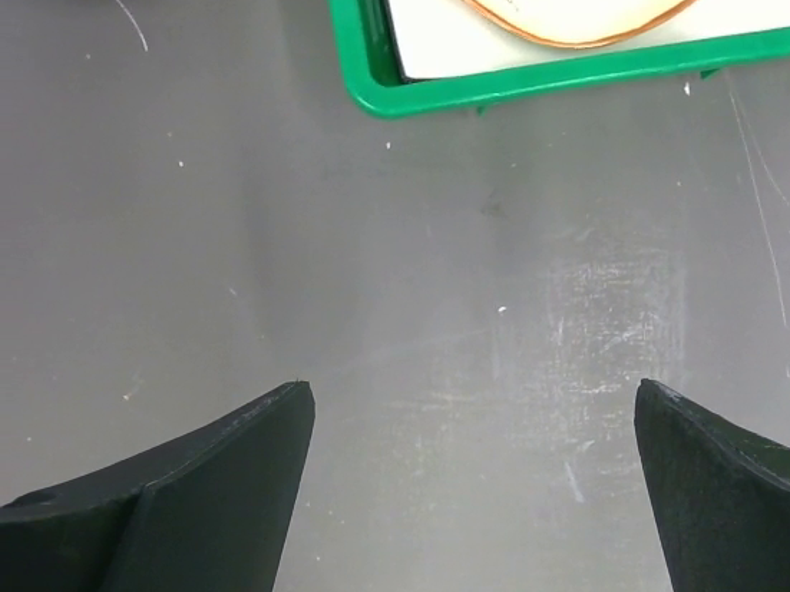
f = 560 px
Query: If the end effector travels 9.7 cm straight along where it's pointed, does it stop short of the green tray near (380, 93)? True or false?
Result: true
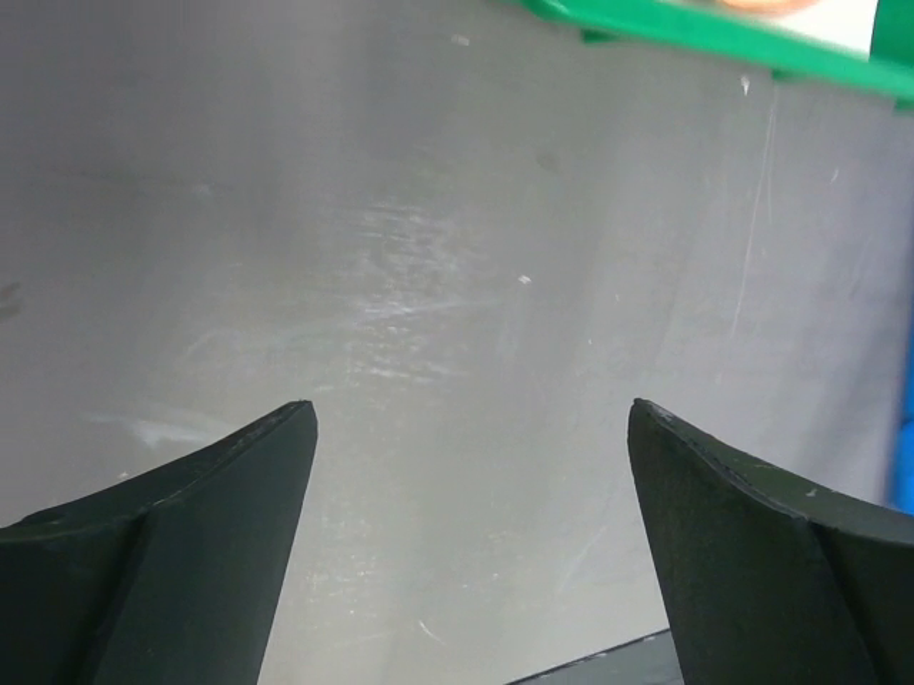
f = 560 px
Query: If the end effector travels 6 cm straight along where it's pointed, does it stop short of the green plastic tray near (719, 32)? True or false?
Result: true
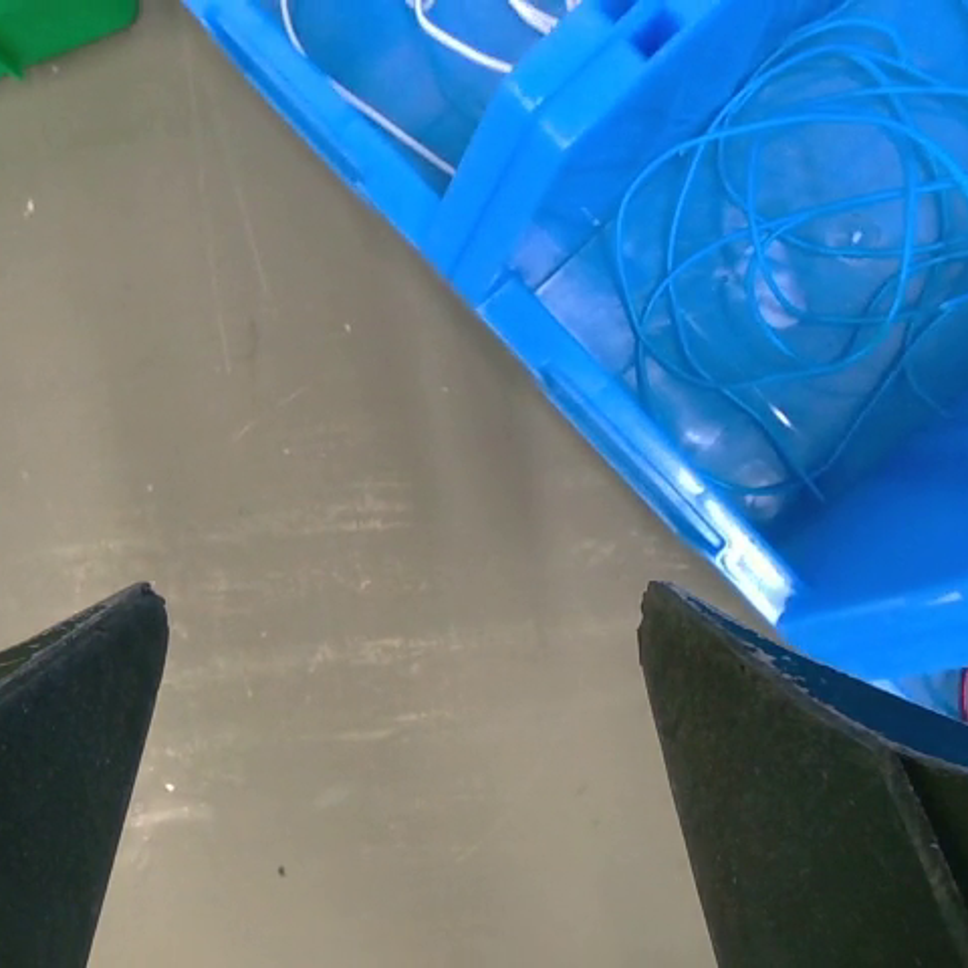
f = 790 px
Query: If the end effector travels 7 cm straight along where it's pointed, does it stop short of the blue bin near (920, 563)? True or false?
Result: false
